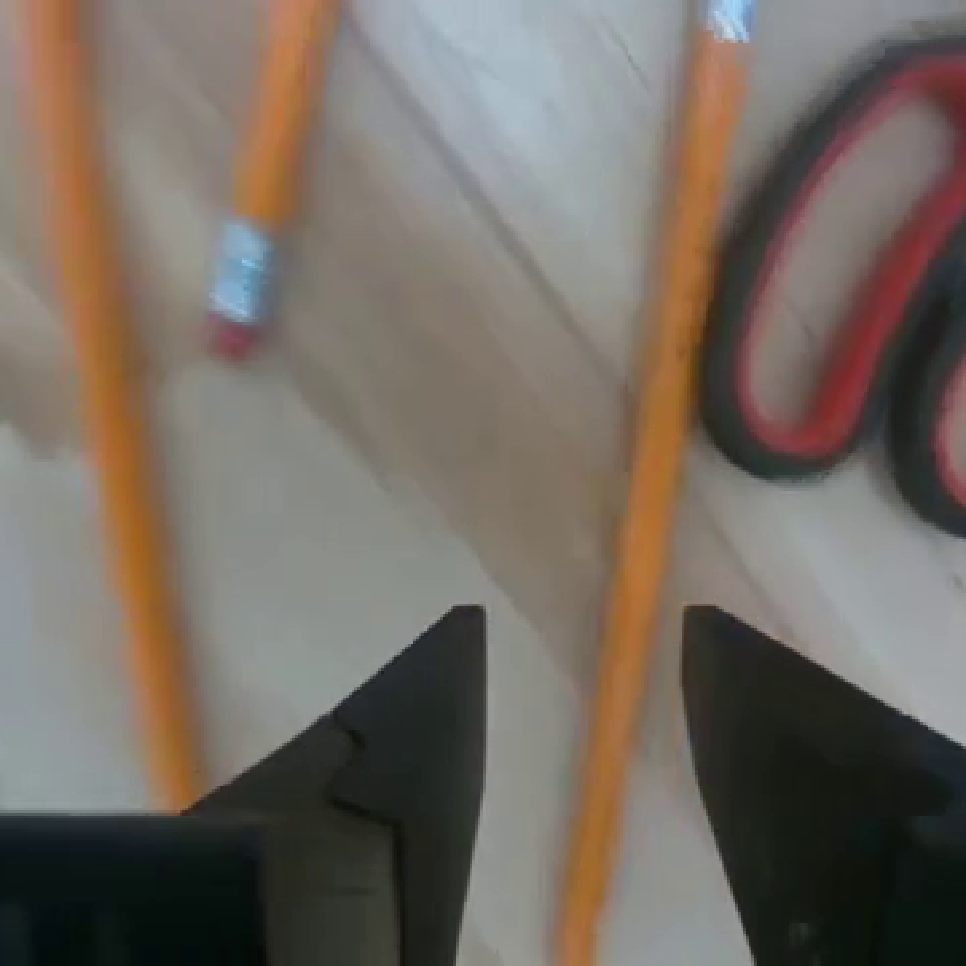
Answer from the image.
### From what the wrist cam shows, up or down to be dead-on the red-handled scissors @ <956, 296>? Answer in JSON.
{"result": "up"}

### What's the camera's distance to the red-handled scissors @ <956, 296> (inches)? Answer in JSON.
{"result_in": 5.4}

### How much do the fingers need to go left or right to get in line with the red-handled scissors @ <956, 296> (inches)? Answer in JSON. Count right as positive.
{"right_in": 2.4}

